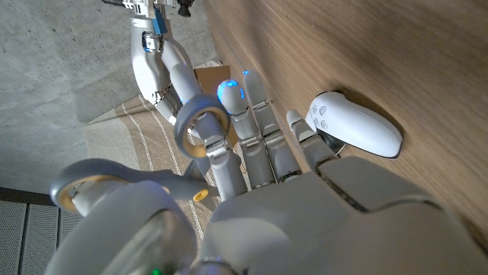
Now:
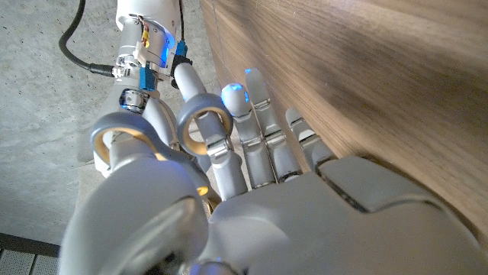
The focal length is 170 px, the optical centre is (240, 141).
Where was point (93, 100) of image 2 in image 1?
[82, 57]
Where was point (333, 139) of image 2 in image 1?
[317, 78]
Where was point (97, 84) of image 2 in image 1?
[83, 38]
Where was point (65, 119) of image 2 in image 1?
[58, 79]
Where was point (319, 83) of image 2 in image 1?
[307, 25]
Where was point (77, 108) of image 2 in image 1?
[67, 67]
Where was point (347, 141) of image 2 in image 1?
[327, 78]
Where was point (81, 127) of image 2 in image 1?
[76, 86]
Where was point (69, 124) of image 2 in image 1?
[63, 83]
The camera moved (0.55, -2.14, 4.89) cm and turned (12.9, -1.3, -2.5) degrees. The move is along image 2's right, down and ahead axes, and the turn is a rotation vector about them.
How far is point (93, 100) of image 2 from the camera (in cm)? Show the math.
Same point in image 1: (82, 57)
Lens distortion: small, but non-square pixels can throw off triangulation
Depth ≈ 77.9 cm
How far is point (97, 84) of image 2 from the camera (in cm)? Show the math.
Same point in image 1: (83, 38)
Lens distortion: small, but non-square pixels can throw off triangulation
Depth ≈ 74.7 cm
